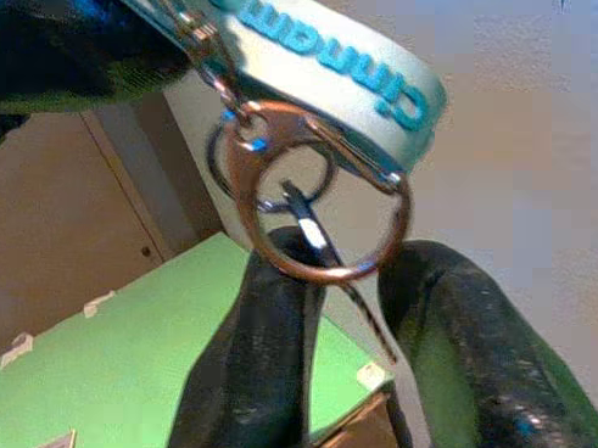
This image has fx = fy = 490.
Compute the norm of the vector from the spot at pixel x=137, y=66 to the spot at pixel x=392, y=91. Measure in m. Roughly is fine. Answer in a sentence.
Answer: The distance from the spot at pixel x=137, y=66 to the spot at pixel x=392, y=91 is 0.04 meters.
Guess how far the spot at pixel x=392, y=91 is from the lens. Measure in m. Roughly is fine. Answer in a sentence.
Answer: In camera coordinates, the spot at pixel x=392, y=91 has a depth of 0.08 meters.
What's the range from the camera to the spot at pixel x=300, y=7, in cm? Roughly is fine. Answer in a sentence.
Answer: Seen from the camera, the spot at pixel x=300, y=7 lies at a depth of 8 centimeters.
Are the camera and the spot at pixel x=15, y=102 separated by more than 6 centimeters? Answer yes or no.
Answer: yes
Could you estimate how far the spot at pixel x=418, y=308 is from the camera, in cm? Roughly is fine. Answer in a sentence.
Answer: Seen from the camera, the spot at pixel x=418, y=308 lies at a depth of 8 centimeters.
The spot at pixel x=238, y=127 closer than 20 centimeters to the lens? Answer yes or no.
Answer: yes
